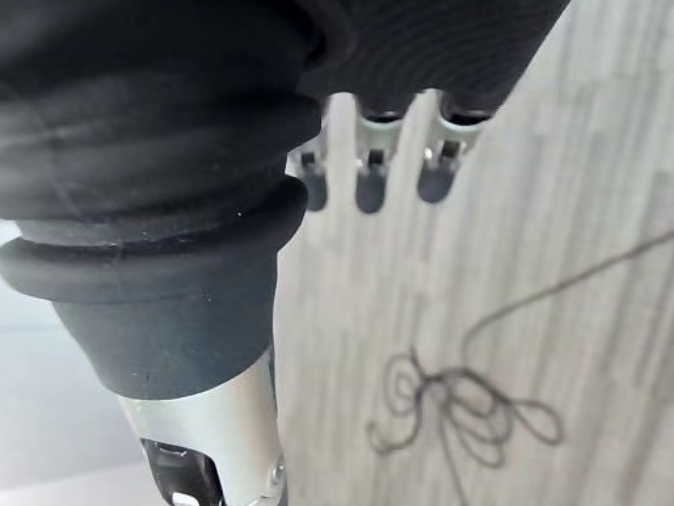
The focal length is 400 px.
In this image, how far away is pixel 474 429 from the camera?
84.8cm

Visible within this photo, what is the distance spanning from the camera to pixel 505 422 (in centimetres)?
77.6

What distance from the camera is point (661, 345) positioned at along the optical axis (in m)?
0.543

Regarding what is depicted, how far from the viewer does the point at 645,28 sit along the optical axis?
55.5 cm

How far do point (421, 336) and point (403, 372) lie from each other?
5.41 inches

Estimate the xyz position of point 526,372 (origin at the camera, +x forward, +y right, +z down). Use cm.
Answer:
(73.5, 35.6, 22.6)

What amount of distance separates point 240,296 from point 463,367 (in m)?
0.889

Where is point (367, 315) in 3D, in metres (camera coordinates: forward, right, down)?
(1.225, 0.094, 0.192)

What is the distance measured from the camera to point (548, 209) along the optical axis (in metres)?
0.695

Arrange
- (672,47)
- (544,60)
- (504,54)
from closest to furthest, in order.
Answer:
(504,54)
(672,47)
(544,60)

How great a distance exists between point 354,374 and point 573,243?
83.2cm

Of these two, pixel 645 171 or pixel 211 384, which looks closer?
pixel 211 384

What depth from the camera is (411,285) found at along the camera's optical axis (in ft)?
3.412

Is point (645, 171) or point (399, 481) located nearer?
point (645, 171)

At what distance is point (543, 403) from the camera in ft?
2.308

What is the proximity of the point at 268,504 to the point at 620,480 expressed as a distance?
678 millimetres

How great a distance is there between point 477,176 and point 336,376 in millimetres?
883

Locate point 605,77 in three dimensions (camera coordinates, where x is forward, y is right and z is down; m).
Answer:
(0.608, 0.420, -0.275)

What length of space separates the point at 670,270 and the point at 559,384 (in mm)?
263

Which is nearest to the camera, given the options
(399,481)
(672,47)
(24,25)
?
(24,25)

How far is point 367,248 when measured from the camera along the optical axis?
1226 millimetres

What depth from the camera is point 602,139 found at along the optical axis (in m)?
0.612

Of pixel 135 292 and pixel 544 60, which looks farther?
pixel 544 60
